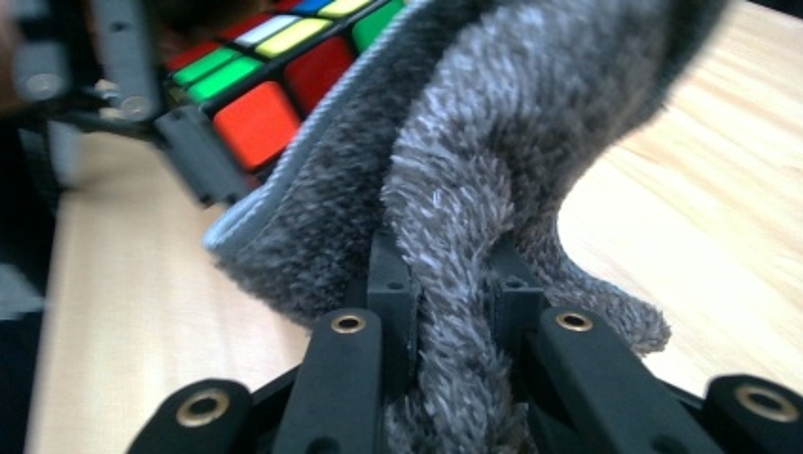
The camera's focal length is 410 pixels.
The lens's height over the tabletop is 0.180 meters.
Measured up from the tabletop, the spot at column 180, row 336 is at 0.000 meters.
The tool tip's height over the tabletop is 0.088 meters.
